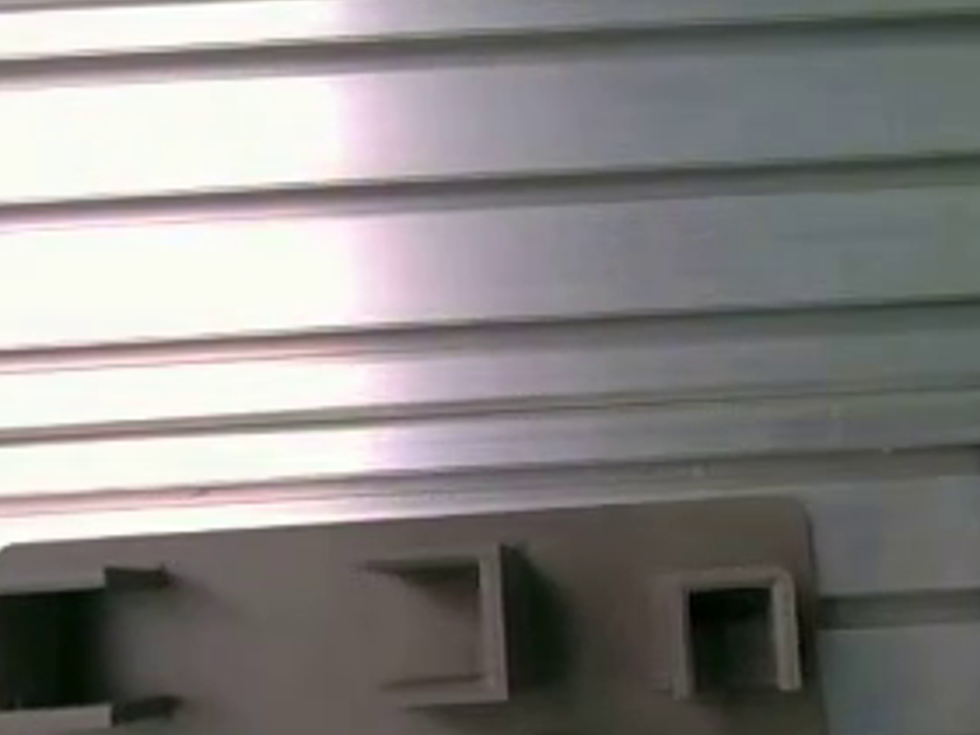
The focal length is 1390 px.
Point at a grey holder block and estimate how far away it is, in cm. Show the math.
Location: (722, 621)
Endpoints: (659, 638), (799, 627)
Span in the image = sqrt((799 - 659)^2 + (638 - 627)^2) = 140 px
Physical span: about 3.3 cm
Distance = focal length * physical span / span in the image = 1390 * 3.3 / 140 = 32.8 cm
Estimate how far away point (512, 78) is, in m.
0.377
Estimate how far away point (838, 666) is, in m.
0.374
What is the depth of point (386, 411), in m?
0.374
